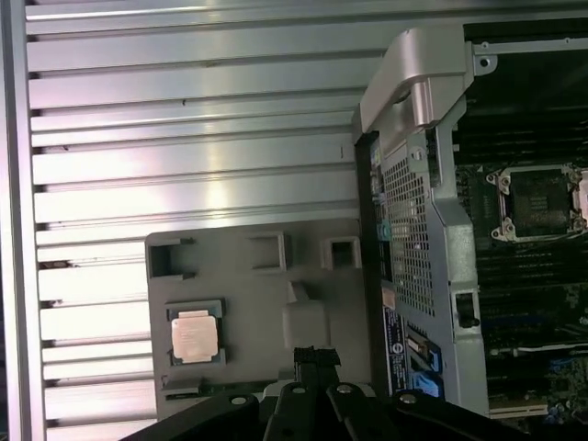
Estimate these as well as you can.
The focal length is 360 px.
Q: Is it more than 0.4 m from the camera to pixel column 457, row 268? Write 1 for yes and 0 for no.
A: 0
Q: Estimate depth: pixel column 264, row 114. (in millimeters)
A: 378
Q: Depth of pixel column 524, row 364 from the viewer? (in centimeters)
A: 35.2
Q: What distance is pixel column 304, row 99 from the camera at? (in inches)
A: 14.9
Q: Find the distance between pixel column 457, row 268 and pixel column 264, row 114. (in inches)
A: 10.0
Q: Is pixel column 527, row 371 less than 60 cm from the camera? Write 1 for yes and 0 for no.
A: 1
